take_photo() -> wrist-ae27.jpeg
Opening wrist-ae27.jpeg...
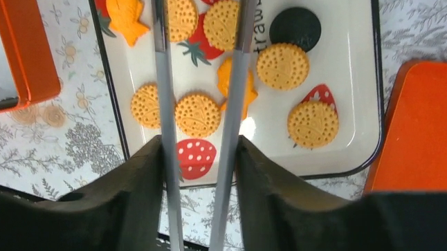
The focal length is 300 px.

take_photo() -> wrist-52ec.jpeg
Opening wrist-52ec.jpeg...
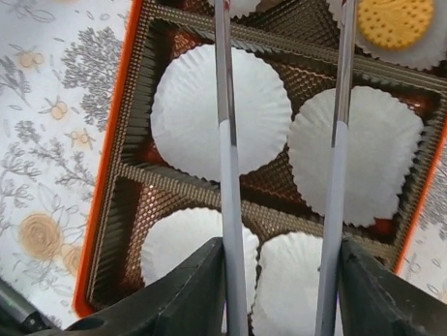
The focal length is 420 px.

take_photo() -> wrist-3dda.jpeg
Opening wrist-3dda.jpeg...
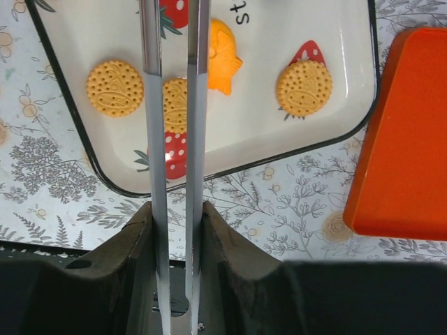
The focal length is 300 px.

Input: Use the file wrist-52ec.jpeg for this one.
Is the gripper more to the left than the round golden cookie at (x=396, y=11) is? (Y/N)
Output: Y
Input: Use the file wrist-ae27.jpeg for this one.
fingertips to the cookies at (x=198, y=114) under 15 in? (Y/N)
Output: Y
